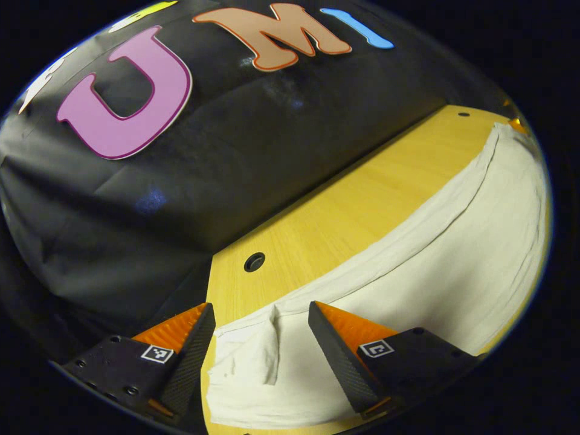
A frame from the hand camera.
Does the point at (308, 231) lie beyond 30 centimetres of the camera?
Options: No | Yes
Yes
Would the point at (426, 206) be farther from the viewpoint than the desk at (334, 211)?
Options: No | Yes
No
